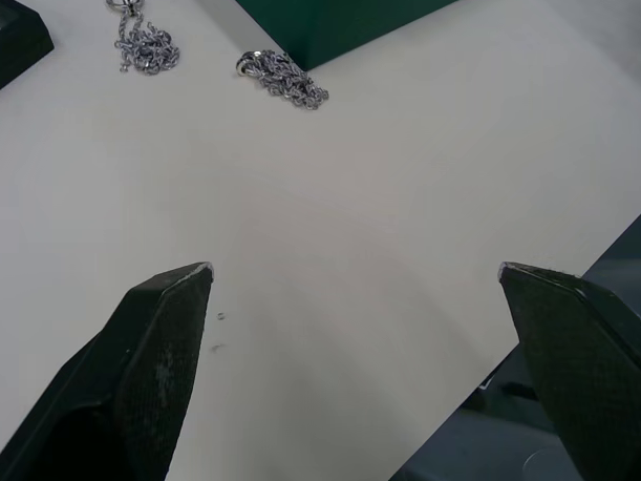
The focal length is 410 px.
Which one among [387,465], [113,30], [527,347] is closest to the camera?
[527,347]

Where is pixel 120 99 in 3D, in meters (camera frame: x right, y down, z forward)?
(-0.103, -0.073, 0.211)

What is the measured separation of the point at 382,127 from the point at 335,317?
0.369 ft

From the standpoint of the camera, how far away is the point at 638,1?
0.331 metres

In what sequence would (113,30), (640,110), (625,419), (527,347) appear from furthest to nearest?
(640,110) → (113,30) → (527,347) → (625,419)

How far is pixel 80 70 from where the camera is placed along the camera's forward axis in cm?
21.5

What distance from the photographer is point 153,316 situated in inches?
2.68

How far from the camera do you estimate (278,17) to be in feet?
0.754

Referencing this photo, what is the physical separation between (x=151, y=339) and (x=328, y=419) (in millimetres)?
110

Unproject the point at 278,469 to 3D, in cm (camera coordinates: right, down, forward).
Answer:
(-1.4, 7.8, 14.1)

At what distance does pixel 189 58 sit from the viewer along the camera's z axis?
0.229 m

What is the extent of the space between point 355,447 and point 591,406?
105mm

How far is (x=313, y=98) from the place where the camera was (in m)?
0.227

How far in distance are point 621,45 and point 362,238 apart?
26.9 cm

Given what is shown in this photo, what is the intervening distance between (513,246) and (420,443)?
107mm

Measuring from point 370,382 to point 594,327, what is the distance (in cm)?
11.1

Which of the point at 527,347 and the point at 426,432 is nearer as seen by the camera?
the point at 527,347

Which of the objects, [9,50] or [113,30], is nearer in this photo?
[9,50]

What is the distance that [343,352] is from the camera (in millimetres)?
171

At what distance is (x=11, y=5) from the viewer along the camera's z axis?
20.4 cm

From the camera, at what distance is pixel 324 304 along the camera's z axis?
0.587ft

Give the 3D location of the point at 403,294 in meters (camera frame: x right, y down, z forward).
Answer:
(0.038, 0.024, 0.187)

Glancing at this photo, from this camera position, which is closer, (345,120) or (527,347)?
(527,347)
